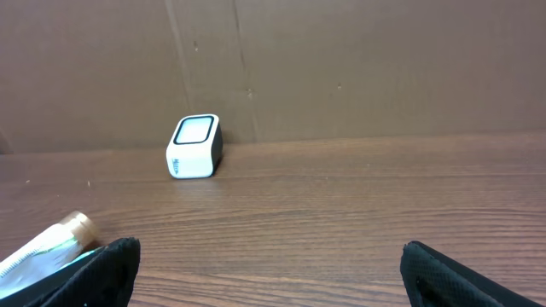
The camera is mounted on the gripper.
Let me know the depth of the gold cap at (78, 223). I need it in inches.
13.9 inches.
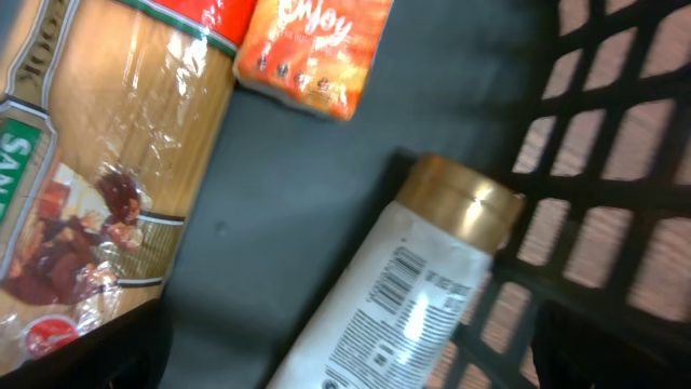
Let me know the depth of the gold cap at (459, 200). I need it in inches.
5.4 inches.
